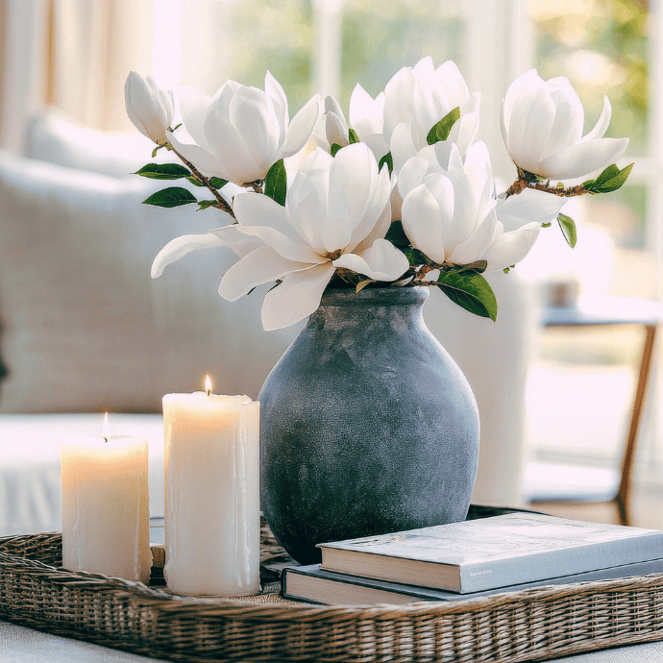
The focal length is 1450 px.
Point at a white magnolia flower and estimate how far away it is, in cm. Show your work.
Location: (315, 233)
Opposite edges: (229, 299), (386, 170)
Apparent size = sqrt((386 - 229)^2 + (299 - 170)^2) = 203 px
Physical size ≈ 17.3 cm
Distance = focal length * physical size / apparent size = 1450 * 17.3 / 203 = 123.6 cm
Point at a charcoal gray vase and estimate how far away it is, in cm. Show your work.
Location: (364, 426)
Opposite edges: (318, 560), (399, 287)
Apparent size = sqrt((399 - 318)^2 + (560 - 287)^2) = 285 px
Physical size ≈ 25.1 cm
Distance = focal length * physical size / apparent size = 1450 * 25.1 / 285 = 127.7 cm
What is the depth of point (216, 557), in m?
1.24
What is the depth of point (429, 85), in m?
1.29
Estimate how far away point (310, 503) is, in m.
1.27
